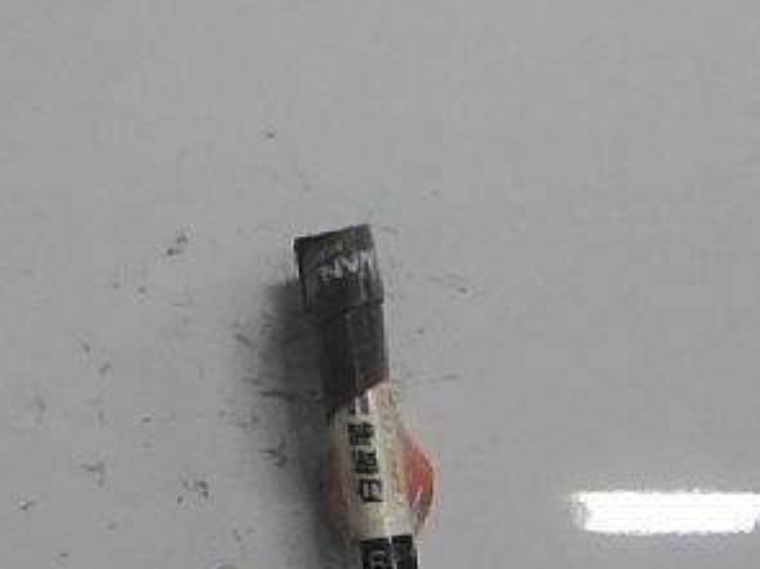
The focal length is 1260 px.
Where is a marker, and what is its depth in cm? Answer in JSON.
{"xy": [377, 464], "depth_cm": 31.4}
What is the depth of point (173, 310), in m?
0.37
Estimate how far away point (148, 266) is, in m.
0.37
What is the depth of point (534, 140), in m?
0.37
